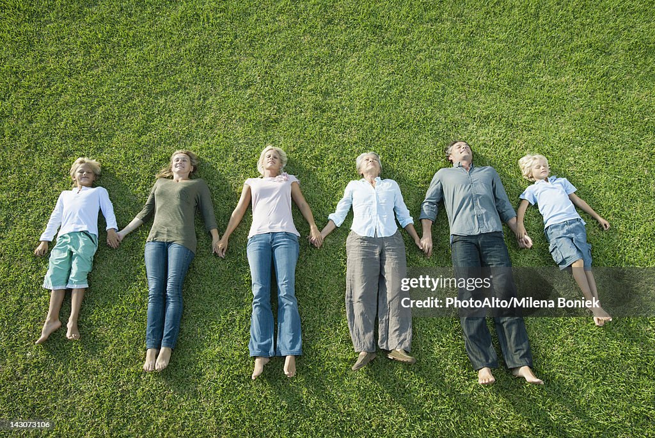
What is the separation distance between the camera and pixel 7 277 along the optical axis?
16.5 feet

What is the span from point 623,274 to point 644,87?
143 inches

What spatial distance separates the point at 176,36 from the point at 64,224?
3.99 m

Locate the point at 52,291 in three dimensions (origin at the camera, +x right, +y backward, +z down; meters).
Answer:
(-3.62, -4.72, 0.96)

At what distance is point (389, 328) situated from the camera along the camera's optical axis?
444 cm

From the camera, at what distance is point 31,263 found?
5109 mm

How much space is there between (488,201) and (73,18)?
827cm

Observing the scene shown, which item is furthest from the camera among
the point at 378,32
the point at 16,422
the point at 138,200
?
the point at 378,32

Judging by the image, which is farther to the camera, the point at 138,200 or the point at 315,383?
the point at 138,200

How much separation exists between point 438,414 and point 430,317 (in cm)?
114

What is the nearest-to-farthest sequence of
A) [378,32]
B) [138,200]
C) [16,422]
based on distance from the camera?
[16,422]
[138,200]
[378,32]

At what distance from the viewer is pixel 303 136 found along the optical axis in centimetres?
597

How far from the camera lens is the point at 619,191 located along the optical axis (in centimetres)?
552

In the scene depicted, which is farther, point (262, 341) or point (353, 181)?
point (353, 181)

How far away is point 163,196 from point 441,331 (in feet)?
14.1

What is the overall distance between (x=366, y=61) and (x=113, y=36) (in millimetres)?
4789

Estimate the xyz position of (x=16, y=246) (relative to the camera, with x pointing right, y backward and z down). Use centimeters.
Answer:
(-453, -520, 40)

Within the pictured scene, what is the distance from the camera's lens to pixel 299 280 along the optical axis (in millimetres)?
5023

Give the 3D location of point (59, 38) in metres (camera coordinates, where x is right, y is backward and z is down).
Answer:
(-5.08, -6.77, -3.42)

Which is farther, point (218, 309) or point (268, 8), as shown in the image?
point (268, 8)

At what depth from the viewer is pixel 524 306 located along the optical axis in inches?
187

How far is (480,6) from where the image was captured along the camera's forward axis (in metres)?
7.00

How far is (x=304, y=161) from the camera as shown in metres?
5.80
